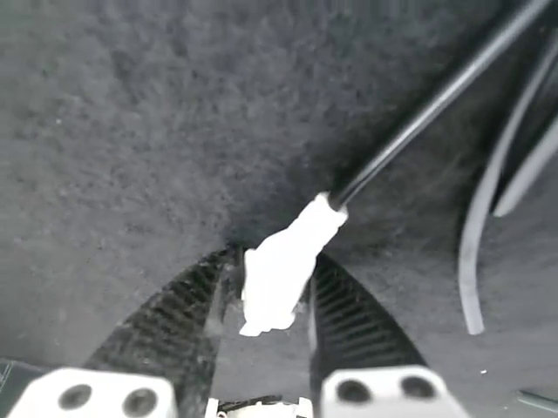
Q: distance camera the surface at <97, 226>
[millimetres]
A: Close to 111 millimetres.
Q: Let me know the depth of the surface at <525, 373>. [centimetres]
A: Somewhere near 16.5 centimetres.
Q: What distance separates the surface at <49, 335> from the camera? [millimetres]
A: I'd estimate 183 millimetres.
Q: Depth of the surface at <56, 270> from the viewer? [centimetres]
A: It's 13.5 centimetres away.
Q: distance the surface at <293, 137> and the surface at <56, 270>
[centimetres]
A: Approximately 10.1 centimetres.
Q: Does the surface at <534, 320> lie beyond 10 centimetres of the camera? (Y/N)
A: Y.
